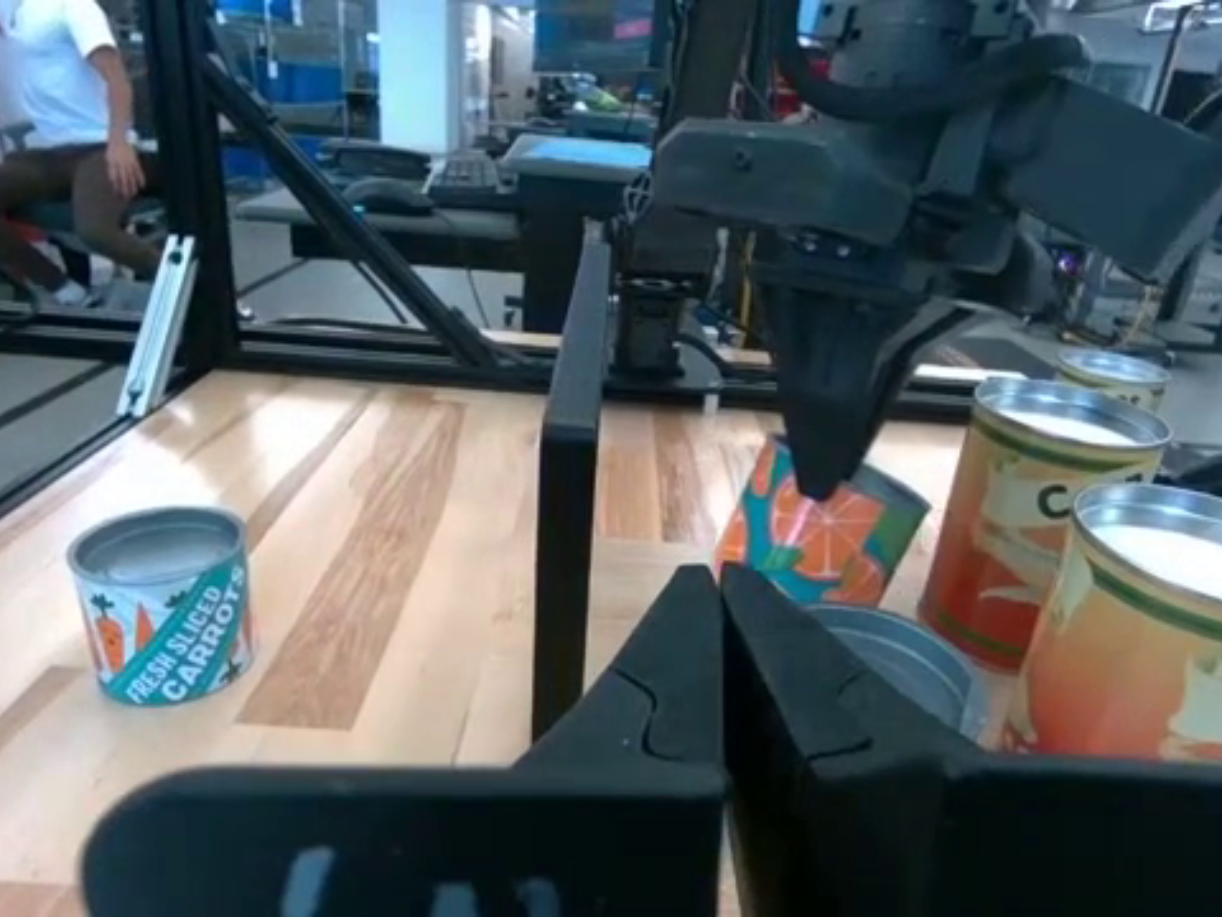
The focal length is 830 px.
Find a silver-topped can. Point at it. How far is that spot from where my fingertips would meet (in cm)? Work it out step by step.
Where the fingertips would meet: at (704, 602), depth ≈ 10.9 cm
Silver-topped can: at (159, 564), depth ≈ 34.3 cm
Ahead = object depth - fingertip depth = 34.3 - 10.9 = 23.4 cm
Right of the fingertips ≈ -20.6 cm
Down from the fingertips ≈ 2.4 cm
Straight-line distance = √(ahead² + right² + down²) = √(23.4² + (-20.6)² + 2.4²) = 31.3 cm
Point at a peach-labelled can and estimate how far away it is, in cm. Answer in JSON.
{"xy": [1205, 610], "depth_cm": 19.7}
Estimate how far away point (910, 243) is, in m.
0.235
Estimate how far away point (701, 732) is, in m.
0.063
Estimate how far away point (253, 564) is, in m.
0.436
